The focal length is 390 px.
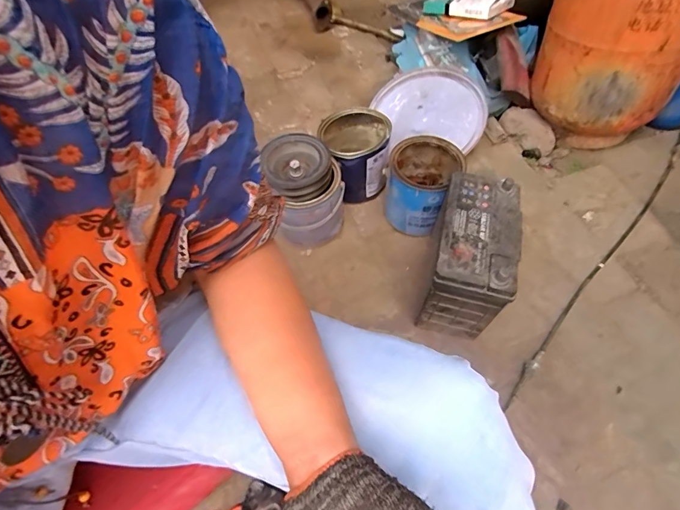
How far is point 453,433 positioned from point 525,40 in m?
1.217

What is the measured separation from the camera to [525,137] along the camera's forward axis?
3.377ft

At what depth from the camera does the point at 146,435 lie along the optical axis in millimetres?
386

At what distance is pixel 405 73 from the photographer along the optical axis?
1075mm

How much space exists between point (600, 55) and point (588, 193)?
303 mm

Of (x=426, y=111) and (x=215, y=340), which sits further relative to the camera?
(x=426, y=111)

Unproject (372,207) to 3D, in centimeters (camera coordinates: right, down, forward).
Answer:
(7.8, -11.4, 91.3)

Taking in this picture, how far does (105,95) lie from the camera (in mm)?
201

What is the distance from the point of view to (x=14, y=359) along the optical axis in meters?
0.242

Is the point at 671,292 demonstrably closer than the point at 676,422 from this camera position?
No

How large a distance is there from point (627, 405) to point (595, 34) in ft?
2.439

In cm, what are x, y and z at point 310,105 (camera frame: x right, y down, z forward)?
(-8.8, -44.9, 115.9)

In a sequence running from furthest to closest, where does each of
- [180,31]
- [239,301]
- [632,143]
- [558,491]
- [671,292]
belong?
[632,143] → [671,292] → [558,491] → [239,301] → [180,31]

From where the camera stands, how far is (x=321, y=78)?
4.107 feet

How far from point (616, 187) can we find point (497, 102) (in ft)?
1.244

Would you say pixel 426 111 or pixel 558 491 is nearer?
pixel 558 491

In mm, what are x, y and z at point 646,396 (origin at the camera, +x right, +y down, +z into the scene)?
(539, 248, 668)

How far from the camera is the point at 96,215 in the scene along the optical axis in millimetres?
228

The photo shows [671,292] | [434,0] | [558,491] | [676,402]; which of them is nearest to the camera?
[558,491]

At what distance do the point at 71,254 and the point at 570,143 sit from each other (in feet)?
3.757

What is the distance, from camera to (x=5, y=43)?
165 mm

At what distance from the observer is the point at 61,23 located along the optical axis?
0.563ft

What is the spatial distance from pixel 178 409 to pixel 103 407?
0.063 meters
